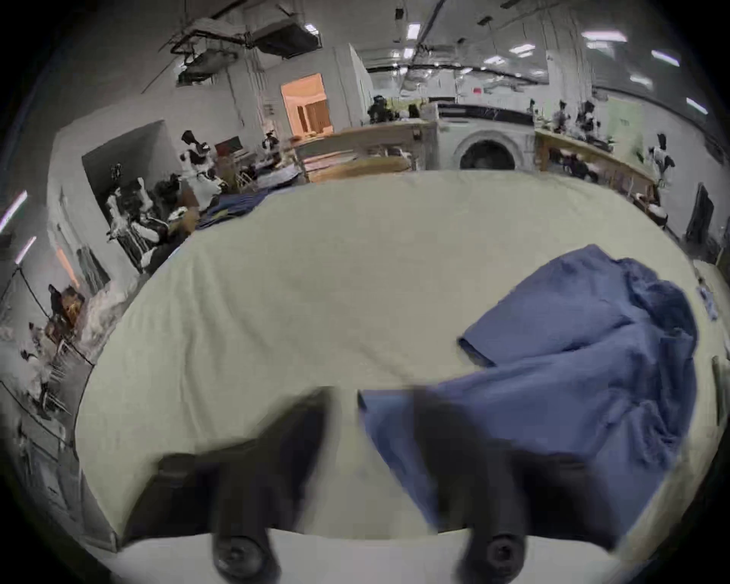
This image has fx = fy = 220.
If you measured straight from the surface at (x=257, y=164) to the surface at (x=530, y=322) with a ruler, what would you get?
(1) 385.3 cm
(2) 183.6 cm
1
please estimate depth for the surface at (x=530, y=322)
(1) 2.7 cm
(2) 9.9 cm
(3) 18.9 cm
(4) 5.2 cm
3
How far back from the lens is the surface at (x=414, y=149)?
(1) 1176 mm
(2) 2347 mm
1
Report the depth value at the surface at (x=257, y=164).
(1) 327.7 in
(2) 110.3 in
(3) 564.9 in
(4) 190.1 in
2
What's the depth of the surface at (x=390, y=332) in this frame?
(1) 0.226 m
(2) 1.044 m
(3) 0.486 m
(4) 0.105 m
1
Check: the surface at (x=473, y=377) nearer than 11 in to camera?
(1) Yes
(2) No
1
